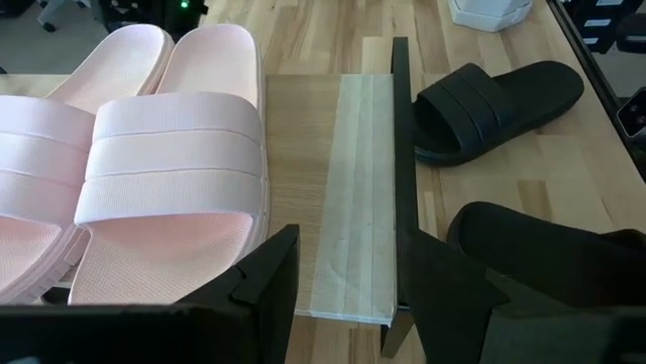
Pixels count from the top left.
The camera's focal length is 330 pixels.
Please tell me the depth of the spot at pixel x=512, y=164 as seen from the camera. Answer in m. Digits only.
0.386
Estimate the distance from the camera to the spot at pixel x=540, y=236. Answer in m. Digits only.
0.304
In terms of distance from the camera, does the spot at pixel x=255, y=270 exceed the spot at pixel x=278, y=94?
No.
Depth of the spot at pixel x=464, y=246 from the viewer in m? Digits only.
0.302
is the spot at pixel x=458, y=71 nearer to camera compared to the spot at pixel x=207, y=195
No.
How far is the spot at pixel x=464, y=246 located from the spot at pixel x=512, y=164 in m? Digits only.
0.150
